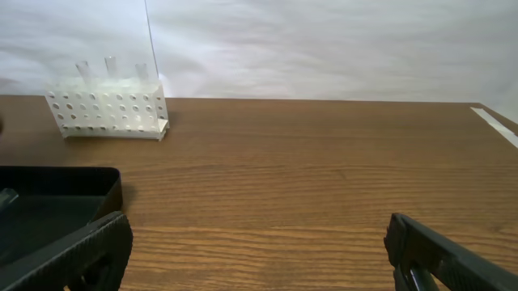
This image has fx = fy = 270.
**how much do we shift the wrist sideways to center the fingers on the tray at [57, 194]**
left by 0.270 meters

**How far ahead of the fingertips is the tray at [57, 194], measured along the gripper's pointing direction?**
approx. 0.162 meters

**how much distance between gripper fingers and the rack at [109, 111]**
approx. 0.432 meters

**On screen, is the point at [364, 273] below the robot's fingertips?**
yes

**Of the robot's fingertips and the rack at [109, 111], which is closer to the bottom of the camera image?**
the robot's fingertips

